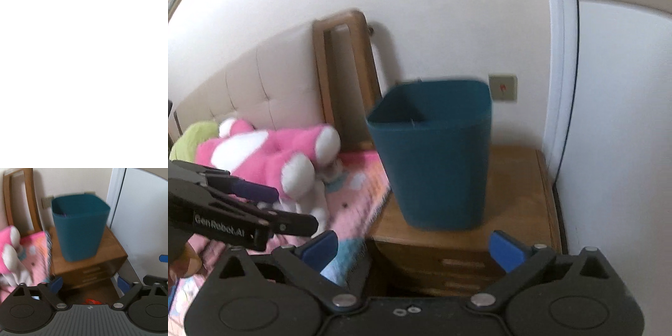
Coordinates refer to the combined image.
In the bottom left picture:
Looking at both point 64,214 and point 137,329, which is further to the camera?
point 64,214

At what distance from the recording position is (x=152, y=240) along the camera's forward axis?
427 millimetres

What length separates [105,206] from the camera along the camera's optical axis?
35.1 cm

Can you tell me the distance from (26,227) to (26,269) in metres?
0.294

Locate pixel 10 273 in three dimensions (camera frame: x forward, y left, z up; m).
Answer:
(0.325, 0.324, -0.090)

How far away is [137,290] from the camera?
0.072 m

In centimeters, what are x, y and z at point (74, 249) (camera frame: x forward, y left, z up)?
(40.9, 3.9, 1.2)

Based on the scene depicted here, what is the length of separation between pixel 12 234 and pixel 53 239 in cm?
27.1

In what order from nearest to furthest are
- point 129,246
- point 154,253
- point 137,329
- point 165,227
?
1. point 137,329
2. point 165,227
3. point 154,253
4. point 129,246

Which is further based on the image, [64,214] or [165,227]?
[64,214]

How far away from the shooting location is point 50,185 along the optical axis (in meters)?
0.457

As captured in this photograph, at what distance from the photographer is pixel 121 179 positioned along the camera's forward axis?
480 millimetres

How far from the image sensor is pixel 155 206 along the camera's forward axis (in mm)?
338

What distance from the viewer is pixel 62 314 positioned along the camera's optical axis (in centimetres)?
5.1

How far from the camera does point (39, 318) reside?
0.147 feet

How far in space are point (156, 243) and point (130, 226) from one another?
0.235 meters

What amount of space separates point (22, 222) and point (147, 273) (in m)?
0.864
